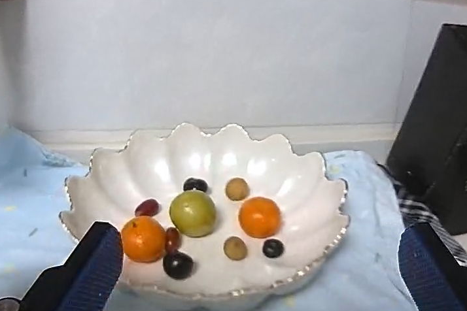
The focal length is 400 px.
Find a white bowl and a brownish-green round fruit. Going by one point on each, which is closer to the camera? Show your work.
White bowl: pixel (151, 168), depth: about 46.9 cm
Brownish-green round fruit: pixel (191, 212), depth: about 38.4 cm
Depths: 38.4 < 46.9
Closer: brownish-green round fruit
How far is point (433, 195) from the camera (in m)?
0.429
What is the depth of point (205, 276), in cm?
34.7
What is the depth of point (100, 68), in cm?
47.1
